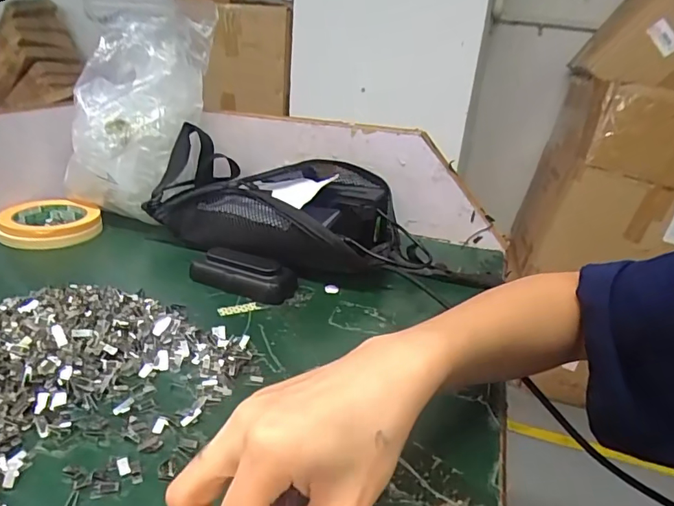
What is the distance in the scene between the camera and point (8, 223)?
537 millimetres

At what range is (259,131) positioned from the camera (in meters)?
0.618

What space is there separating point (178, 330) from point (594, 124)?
119.8 cm

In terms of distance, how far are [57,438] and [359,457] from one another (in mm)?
198

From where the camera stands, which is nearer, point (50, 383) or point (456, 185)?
point (50, 383)

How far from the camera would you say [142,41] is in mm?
544

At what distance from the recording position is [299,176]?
1.890 feet

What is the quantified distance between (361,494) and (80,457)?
0.581ft

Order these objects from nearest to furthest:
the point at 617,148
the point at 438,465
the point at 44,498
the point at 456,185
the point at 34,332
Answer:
the point at 44,498 → the point at 438,465 → the point at 34,332 → the point at 456,185 → the point at 617,148

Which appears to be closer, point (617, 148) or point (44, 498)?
point (44, 498)

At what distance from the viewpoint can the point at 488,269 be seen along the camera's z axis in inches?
21.81

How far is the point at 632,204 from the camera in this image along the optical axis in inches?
48.21

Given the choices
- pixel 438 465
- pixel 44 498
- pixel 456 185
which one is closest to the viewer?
pixel 44 498

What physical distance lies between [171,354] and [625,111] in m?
1.256

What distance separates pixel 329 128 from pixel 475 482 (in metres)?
0.442

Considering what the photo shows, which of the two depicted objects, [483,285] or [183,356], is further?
[483,285]

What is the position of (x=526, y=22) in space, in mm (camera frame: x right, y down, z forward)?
(688, -840, 1787)

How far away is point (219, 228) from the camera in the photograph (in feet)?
1.741

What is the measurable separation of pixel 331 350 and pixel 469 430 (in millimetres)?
122

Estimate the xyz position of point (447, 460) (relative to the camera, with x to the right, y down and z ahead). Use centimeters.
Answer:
(6.7, 12.7, 29.8)

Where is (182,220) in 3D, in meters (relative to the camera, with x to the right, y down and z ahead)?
(-0.175, -0.037, 0.545)

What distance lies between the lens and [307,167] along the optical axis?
56.7 cm

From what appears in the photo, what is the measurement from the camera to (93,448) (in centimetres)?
28.8
